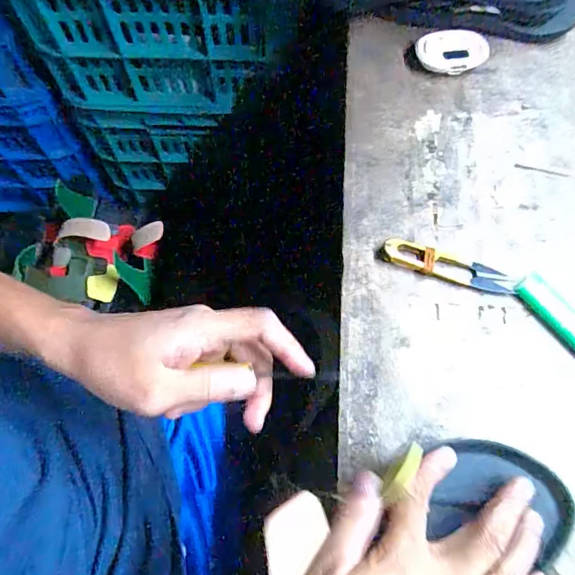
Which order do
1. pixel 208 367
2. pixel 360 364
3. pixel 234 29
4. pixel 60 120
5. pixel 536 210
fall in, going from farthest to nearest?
pixel 60 120
pixel 234 29
pixel 536 210
pixel 360 364
pixel 208 367

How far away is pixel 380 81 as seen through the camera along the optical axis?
42.8 cm

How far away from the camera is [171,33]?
1.853 ft

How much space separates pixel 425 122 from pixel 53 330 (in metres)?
0.341

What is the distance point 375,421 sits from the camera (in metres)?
0.323

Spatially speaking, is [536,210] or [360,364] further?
[536,210]

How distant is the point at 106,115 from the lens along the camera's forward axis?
0.679 m

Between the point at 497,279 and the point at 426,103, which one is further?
the point at 426,103

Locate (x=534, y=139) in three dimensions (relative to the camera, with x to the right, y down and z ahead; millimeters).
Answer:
(212, -127, 407)

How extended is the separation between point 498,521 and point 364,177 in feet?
0.863

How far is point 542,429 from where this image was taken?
1.064 feet

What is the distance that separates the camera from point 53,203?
0.889m

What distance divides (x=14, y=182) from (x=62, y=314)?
0.667 m

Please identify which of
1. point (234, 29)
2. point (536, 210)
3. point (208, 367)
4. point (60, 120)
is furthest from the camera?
point (60, 120)

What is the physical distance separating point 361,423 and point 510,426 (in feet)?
0.343

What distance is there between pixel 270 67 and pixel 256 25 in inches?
2.57

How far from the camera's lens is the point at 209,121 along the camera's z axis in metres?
0.694

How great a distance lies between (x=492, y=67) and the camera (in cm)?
42.7

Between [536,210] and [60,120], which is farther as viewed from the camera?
[60,120]

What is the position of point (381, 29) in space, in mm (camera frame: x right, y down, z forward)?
(88, -241, 442)

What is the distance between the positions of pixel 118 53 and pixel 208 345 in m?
0.478

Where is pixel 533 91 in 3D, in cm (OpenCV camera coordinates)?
(21.9, -17.5, 42.2)

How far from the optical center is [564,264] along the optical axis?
1.204ft
